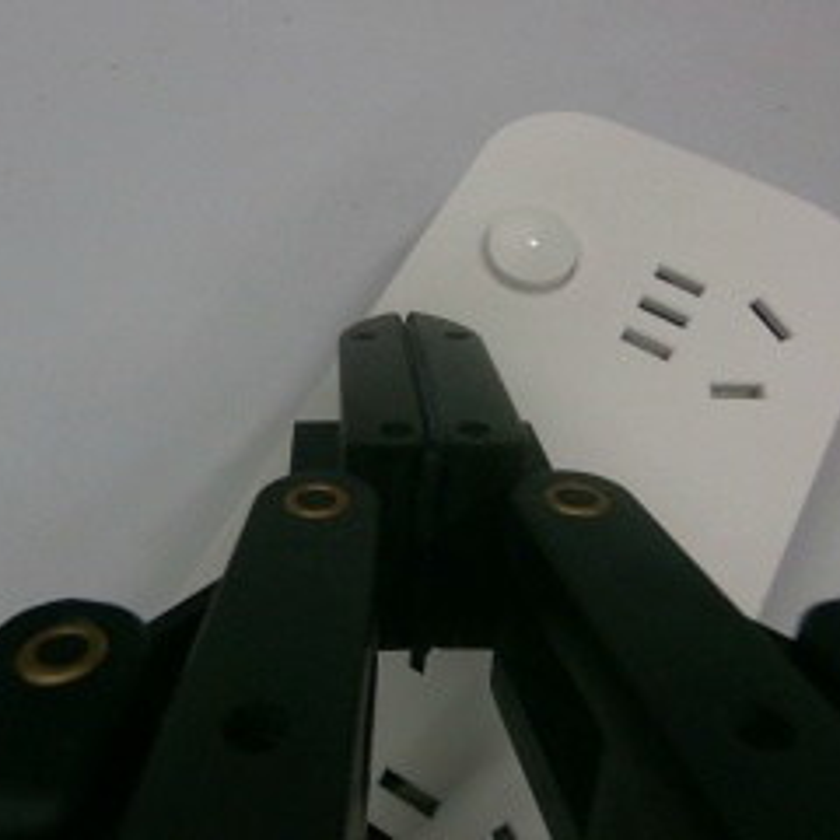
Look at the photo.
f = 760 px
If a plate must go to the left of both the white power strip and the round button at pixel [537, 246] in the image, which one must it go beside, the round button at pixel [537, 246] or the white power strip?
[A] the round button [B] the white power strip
[A] the round button
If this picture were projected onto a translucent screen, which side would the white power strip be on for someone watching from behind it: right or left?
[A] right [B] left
[B] left
